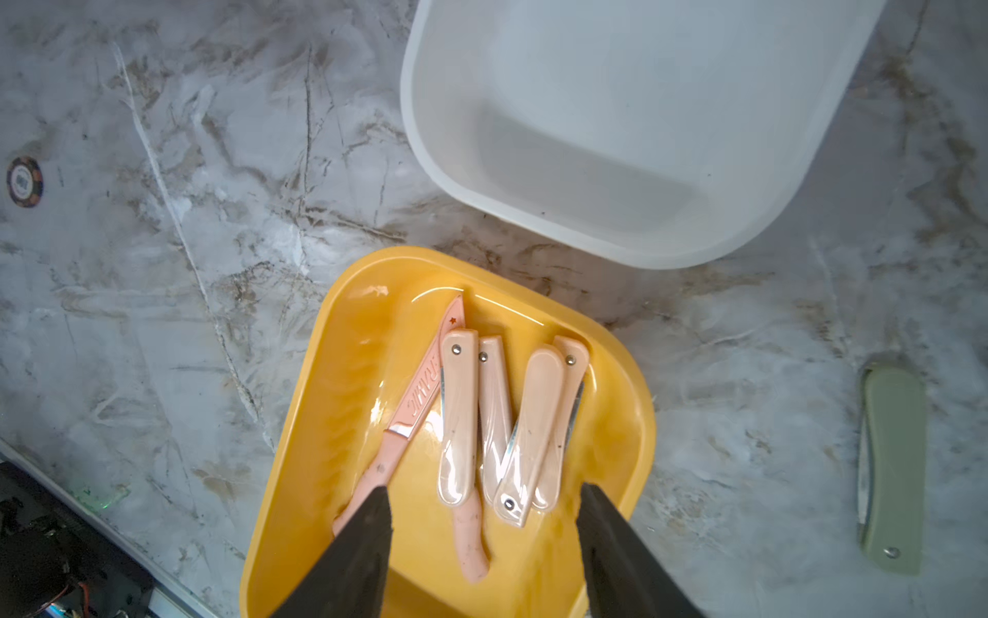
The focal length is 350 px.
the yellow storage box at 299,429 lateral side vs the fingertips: Left
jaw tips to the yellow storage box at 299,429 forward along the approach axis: 75 millimetres
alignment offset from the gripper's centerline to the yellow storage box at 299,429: 101 millimetres to the left; 49 millimetres down
